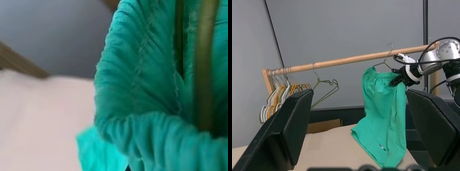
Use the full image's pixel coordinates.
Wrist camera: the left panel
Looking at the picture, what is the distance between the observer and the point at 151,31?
9.1cm

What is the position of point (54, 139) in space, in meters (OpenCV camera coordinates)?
(-0.080, 0.075, 0.429)

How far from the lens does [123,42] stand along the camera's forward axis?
0.083m

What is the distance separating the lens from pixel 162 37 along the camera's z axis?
91 mm

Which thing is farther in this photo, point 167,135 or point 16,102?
point 16,102

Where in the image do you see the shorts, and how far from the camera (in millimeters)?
[183,162], 65 millimeters

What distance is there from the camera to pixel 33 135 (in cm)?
45.4

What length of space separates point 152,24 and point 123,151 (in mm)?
41

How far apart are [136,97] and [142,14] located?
0.027m

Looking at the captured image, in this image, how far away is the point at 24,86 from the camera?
51.0 centimetres

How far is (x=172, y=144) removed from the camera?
0.067 m

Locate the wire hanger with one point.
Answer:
[210,30]

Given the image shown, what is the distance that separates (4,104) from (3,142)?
0.226 ft

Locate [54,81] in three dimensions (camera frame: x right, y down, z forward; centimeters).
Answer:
(-8.9, -0.5, 48.6)

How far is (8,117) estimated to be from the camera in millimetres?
498

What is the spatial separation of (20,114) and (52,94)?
0.061 m

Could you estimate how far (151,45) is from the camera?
88 mm
